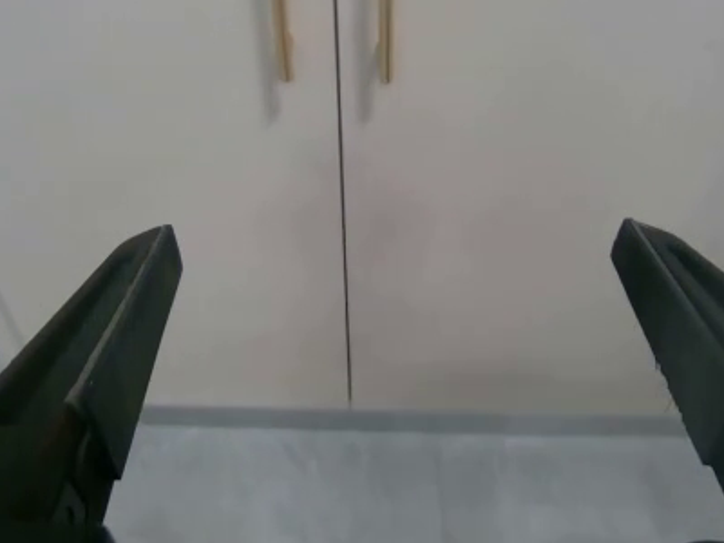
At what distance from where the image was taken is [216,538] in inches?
30.08

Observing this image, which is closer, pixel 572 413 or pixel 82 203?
pixel 82 203

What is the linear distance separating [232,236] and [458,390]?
355 mm

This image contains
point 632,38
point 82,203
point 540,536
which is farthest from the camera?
point 540,536

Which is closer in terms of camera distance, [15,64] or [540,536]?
[15,64]

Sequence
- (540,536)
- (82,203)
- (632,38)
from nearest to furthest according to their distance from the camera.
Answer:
(632,38)
(82,203)
(540,536)

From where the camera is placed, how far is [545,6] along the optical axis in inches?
17.38

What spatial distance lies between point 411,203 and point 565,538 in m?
0.50

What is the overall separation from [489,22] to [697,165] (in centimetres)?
24.2

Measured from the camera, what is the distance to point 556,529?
76.1cm

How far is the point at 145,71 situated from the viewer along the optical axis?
484 millimetres

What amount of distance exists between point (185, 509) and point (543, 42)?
0.73 metres

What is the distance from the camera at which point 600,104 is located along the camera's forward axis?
0.49m

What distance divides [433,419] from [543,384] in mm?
202

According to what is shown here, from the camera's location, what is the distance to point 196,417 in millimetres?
897

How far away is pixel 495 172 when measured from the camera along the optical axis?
1.768ft

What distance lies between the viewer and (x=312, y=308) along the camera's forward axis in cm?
66.1

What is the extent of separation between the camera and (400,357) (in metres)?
0.71

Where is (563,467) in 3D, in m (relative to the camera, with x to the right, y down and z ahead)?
(0.289, 0.283, 0.836)

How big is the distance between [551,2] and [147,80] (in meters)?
0.33

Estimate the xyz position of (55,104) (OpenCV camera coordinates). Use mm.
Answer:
(-271, -148, 506)

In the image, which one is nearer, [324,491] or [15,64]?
[15,64]

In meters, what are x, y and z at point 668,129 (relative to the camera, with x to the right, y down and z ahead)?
(0.267, -0.124, 0.506)
